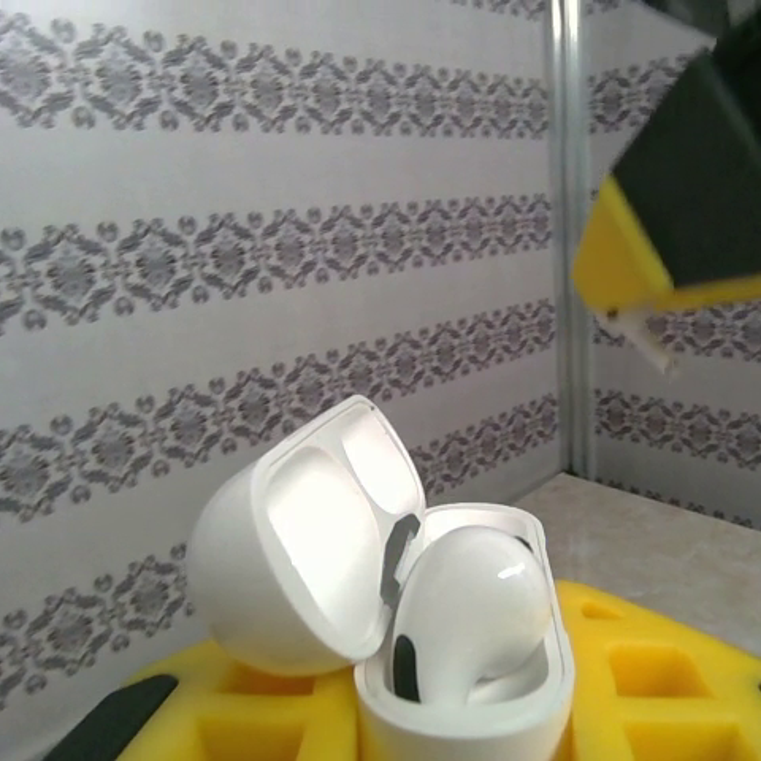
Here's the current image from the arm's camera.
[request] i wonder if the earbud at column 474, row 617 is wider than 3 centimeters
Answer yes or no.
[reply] No.
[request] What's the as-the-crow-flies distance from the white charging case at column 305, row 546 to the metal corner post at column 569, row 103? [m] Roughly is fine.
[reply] 0.81 meters.
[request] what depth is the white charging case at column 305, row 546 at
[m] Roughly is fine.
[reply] 0.06 meters.
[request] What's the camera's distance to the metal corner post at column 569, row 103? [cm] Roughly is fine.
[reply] 77 centimeters.
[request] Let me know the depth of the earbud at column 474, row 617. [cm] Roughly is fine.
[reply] 6 centimeters.
